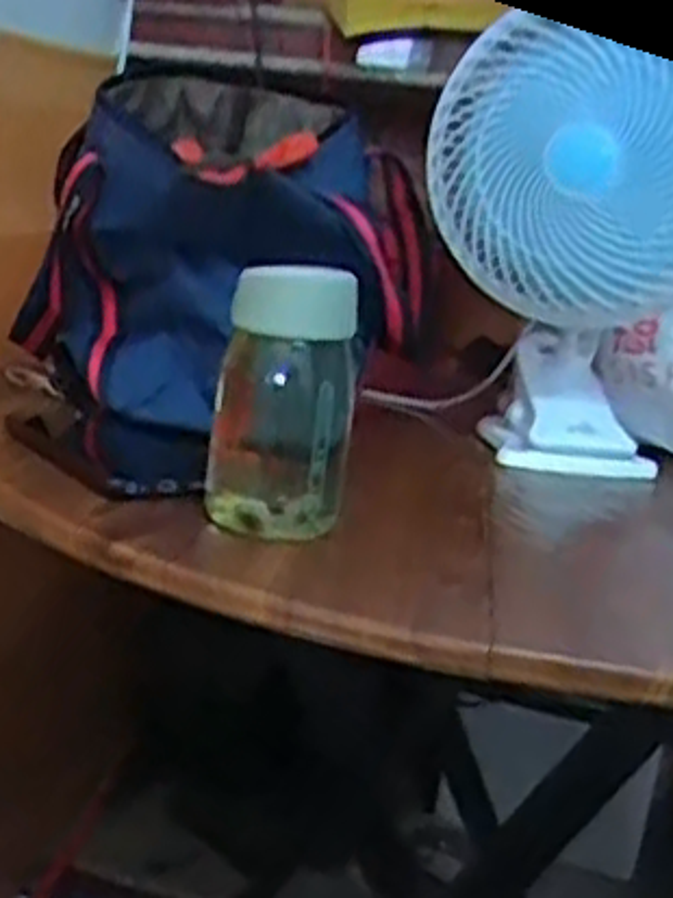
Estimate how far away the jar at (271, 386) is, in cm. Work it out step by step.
Opposite edges: (304, 267), (267, 539)
Physical size ~ 14.0 cm
Apparent size = sqrt((304 - 267)**2 + (539 - 267)**2) = 275 px
Focal length ~ 1250 px
Depth = focal length * physical size / apparent size = 1250 * 14.0 / 275 = 63.6 cm
